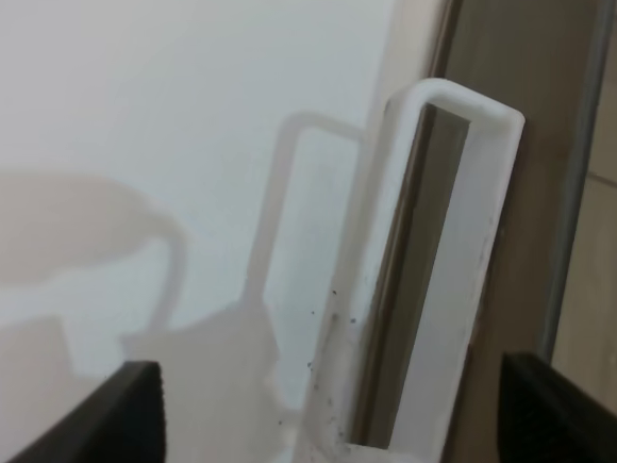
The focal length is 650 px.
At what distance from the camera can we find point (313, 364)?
0.695 feet

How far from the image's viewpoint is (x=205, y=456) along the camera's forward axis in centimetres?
20.0

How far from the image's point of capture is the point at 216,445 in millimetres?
201

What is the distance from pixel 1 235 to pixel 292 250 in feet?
0.275

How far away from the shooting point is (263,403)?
20.6 centimetres

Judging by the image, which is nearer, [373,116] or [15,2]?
[15,2]

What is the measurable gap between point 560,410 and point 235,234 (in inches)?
4.80

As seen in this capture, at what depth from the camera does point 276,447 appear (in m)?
0.208

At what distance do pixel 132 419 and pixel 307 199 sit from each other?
11.0cm

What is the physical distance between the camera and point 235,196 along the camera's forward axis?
7.94 inches

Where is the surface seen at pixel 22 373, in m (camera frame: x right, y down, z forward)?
(-0.079, 0.039, 0.182)

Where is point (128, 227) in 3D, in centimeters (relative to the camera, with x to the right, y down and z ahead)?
(-5.3, -0.1, 19.0)

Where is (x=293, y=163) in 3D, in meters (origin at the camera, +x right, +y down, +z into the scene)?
(-0.005, -0.022, 0.208)

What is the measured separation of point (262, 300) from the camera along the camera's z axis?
20.6 cm

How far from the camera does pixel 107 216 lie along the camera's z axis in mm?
188

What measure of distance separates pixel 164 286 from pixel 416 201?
0.087m

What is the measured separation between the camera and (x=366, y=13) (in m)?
0.215

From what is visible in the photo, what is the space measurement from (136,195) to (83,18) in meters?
0.051

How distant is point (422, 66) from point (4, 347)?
0.158m
